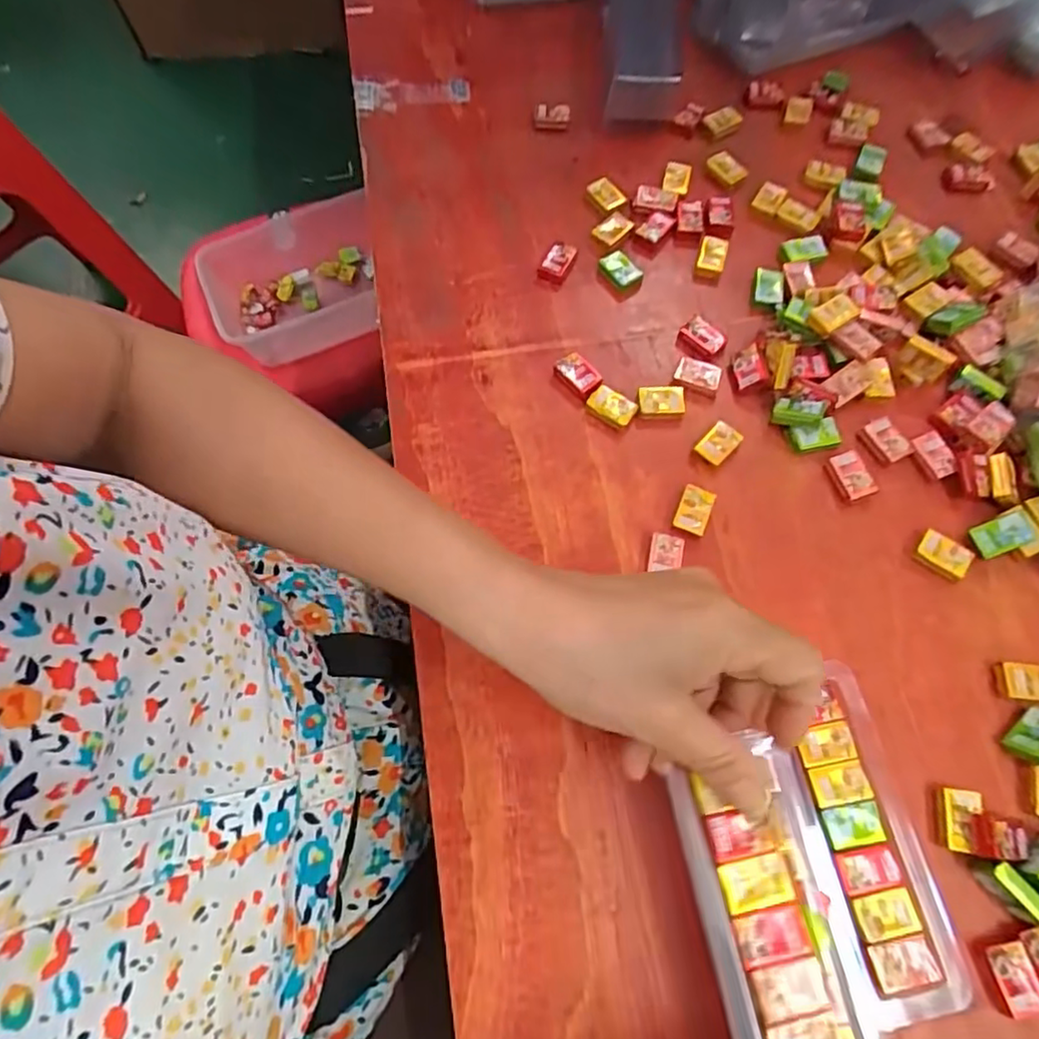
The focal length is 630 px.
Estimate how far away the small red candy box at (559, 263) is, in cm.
39.3
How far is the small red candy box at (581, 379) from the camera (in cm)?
36.4
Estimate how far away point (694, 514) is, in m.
0.330
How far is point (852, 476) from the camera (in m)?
0.334
